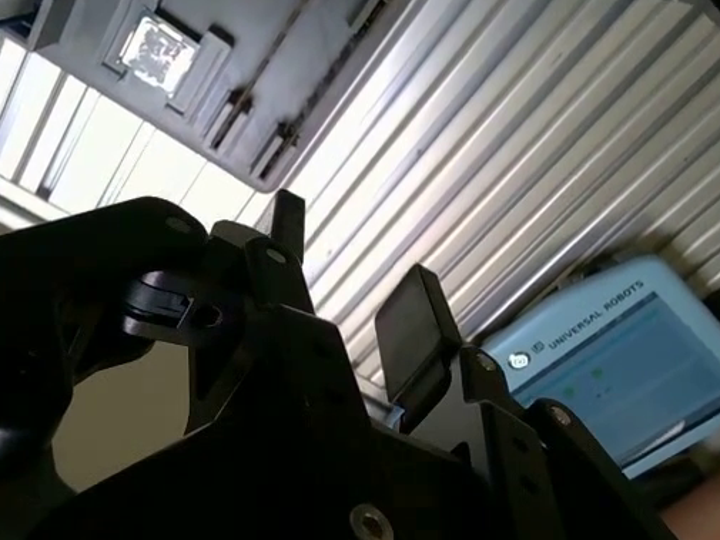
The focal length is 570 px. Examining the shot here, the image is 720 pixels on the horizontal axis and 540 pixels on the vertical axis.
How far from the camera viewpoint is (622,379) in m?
0.468

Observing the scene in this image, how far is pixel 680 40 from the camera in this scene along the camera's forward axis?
1.192 ft

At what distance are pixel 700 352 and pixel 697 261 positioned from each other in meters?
0.072

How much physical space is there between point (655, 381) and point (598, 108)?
0.760 feet

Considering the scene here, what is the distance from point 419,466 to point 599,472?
37 mm

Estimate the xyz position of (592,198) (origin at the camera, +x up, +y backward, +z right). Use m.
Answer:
(0.051, -0.416, 0.166)

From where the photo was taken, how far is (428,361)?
0.414 feet

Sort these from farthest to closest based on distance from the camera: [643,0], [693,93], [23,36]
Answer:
[693,93], [643,0], [23,36]

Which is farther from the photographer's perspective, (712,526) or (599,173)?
(712,526)

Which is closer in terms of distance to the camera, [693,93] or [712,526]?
[693,93]

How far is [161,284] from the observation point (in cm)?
9.4

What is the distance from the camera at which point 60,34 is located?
0.325 m

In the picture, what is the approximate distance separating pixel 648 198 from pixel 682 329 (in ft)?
0.346

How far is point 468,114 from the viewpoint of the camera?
1.238ft

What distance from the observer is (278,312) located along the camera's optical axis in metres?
0.091

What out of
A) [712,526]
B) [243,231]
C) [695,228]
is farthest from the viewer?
[712,526]

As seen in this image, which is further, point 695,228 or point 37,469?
point 695,228

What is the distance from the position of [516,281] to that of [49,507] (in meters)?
0.419

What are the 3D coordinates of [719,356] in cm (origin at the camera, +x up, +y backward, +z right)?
(-6.9, -45.9, 28.3)

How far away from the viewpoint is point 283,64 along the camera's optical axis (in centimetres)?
34.6

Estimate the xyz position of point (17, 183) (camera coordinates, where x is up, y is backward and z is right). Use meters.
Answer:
(0.061, -0.380, -0.240)

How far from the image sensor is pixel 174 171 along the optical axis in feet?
1.257

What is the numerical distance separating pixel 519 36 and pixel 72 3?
0.877 ft
